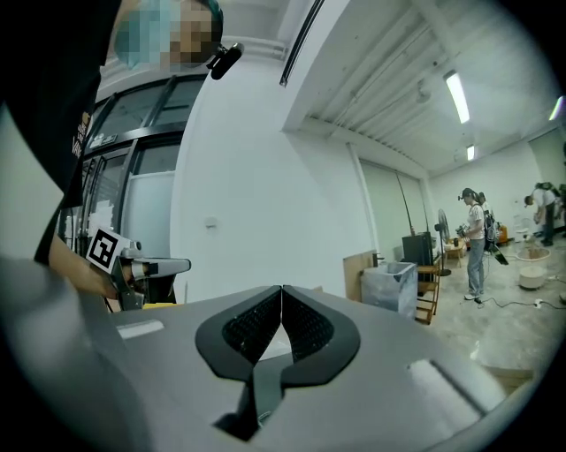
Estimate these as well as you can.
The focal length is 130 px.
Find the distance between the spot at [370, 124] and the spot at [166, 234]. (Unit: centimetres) Approximately 317.7 cm
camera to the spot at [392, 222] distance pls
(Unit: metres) Approximately 2.178 m
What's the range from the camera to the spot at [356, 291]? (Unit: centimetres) Approximately 137.6 cm
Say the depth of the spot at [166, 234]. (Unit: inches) Approximately 45.6 in
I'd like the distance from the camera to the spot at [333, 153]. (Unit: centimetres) Approximately 169.5 cm
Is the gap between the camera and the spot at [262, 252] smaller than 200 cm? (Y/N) Y
